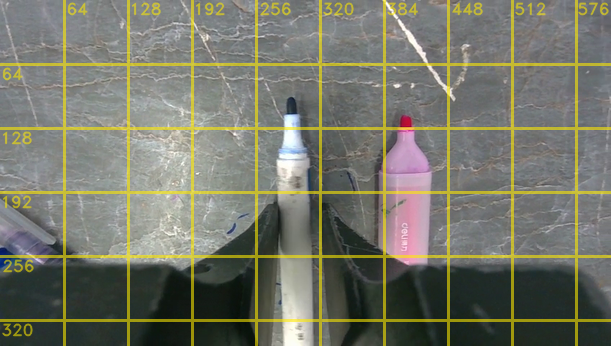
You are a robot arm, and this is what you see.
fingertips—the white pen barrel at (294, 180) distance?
2.0 cm
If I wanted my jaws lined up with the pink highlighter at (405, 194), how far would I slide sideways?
4.7 cm right
